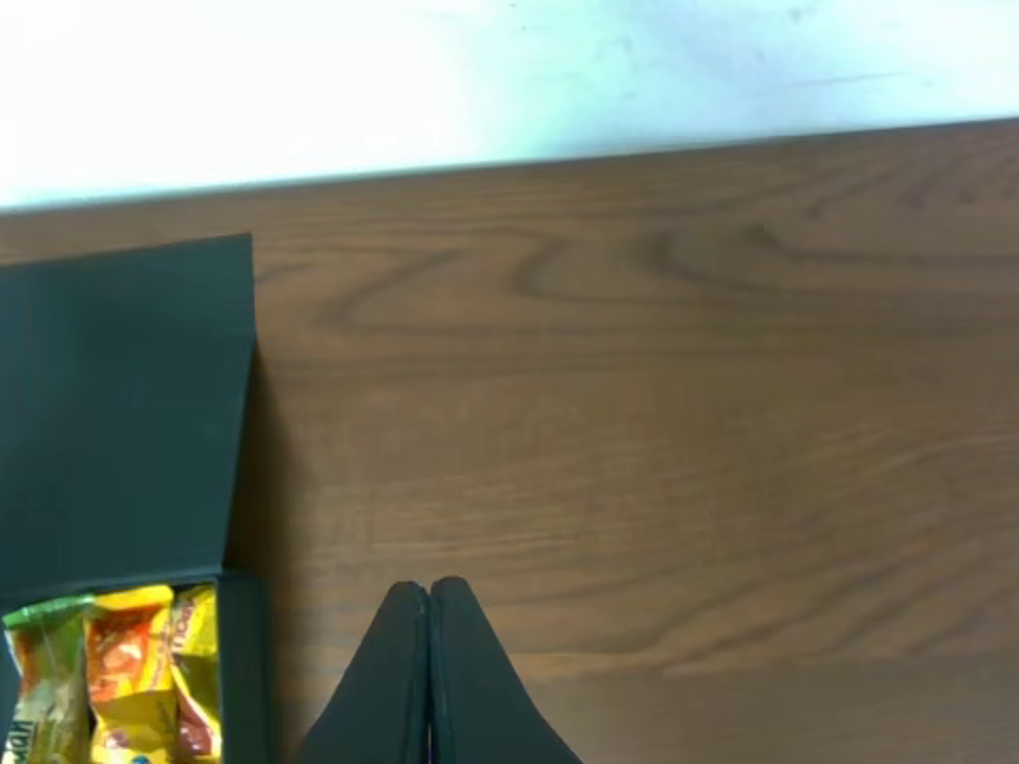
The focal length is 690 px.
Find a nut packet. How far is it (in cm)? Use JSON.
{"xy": [130, 618], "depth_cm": 39.1}
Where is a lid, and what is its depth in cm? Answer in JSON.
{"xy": [68, 499], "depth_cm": 39.3}
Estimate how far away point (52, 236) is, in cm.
51.1
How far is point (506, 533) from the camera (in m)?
0.431
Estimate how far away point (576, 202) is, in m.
0.495
